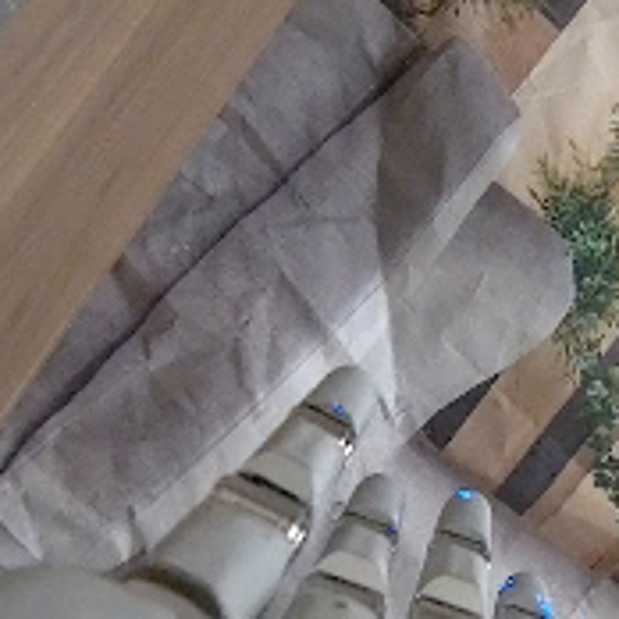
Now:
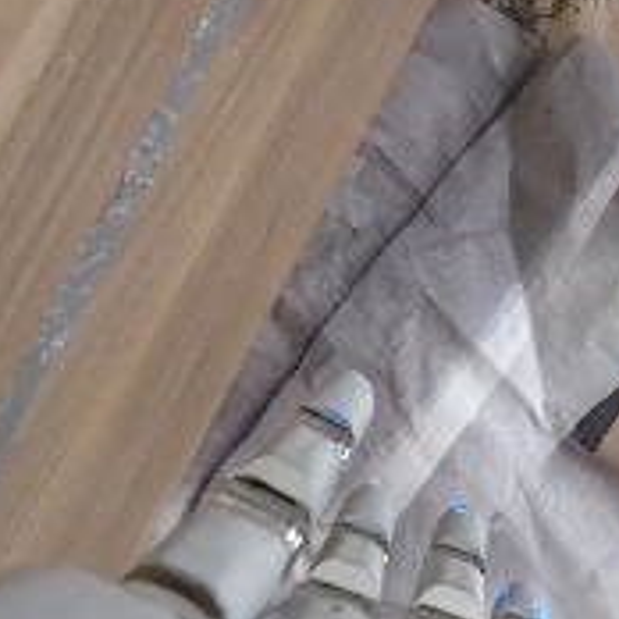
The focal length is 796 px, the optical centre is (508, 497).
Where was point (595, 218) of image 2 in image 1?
[459, 220]
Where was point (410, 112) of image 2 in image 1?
[279, 85]
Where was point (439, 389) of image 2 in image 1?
[287, 370]
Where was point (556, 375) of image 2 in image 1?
[411, 370]
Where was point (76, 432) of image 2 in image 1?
out of view
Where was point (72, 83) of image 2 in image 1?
out of view
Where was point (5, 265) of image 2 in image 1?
out of view
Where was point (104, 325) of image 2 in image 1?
out of view
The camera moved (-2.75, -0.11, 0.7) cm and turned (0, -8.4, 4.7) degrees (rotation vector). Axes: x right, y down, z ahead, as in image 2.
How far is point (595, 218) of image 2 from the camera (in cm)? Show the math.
Same point in image 1: (459, 220)
Lens distortion: small, but non-square pixels can throw off triangulation
Depth by eye ≈ 55.9 cm
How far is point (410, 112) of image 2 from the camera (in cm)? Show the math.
Same point in image 1: (279, 85)
Lens distortion: small, but non-square pixels can throw off triangulation
Depth by eye ≈ 54.5 cm
